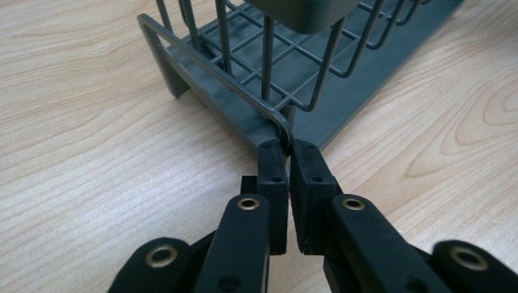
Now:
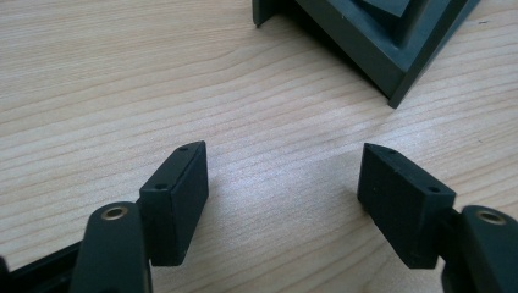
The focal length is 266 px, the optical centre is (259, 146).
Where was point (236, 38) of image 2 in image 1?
[102, 100]
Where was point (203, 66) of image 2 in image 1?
[70, 135]
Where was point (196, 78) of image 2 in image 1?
[64, 149]
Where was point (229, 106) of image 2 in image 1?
[96, 172]
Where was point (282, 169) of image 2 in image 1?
[146, 222]
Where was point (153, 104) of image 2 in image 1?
[22, 184]
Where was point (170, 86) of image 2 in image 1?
[38, 161]
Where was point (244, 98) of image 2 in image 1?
[111, 161]
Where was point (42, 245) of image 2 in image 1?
out of view
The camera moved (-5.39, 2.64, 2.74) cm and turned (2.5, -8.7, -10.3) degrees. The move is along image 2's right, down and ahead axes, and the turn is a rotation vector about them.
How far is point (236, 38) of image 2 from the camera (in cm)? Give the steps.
In image 1: (102, 100)
Lens distortion: small
Without the rotation = (102, 100) rotated by (-2.5, 8.7, 10.3) degrees = (162, 93)
Parallax in x = 162 - 236 = -74 px
Pixels from centre = 162 - 259 = -97 px
Depth = (focal length * move right - pixels from centre * move ahead) / parallax = (266 * (-5.39) - (-97) * 2.74) / (-74) = (-1433.74 - (-265.78)) / (-74) = -1167.96 / (-74) = 15.8 cm
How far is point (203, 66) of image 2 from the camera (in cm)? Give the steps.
In image 1: (70, 135)
Lens distortion: small
Without the rotation = (70, 135) rotated by (-2.5, 8.7, 10.3) degrees = (129, 120)
Parallax in x = 129 - 203 = -74 px
Pixels from centre = 129 - 259 = -130 px
Depth = (focal length * move right - pixels from centre * move ahead) / parallax = (266 * (-5.39) - (-130) * 2.74) / (-74) = (-1433.74 - (-356.2)) / (-74) = -1077.54 / (-74) = 14.6 cm
